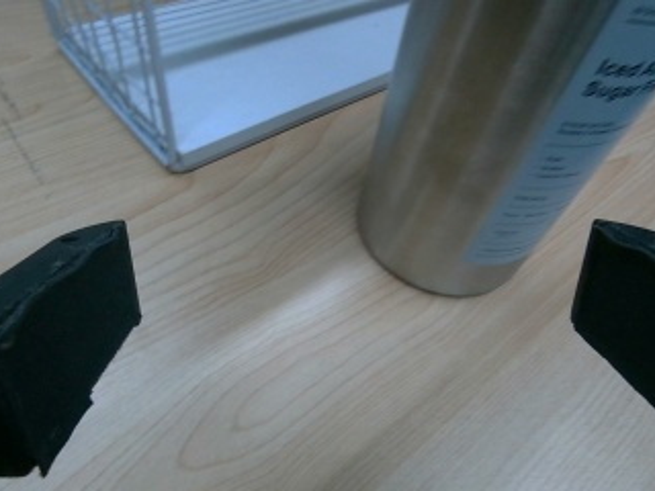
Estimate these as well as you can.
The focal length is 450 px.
Quick one: depth of the spot at (115, 404)? [centimetres] Number only. -> 15.9
The spot at (568, 455) is how far from the camera? [centimetres] Number only. -> 16.8
What's the camera depth reading for the spot at (279, 264)? [centimetres] Number only. -> 20.6
Which of the spot at (555, 402) and the spot at (424, 99) is at the greater distance from the camera? -> spot at (555, 402)
how far the spot at (115, 404) from the spot at (424, 99)
[centimetres] Number only. -> 15.3
Find the distance between the spot at (568, 455) and the spot at (228, 338). [centimetres] Number only. -> 13.9
Roughly how far is the spot at (140, 256) from the spot at (555, 402) in the actual scene? [centimetres] Number only. -> 18.8
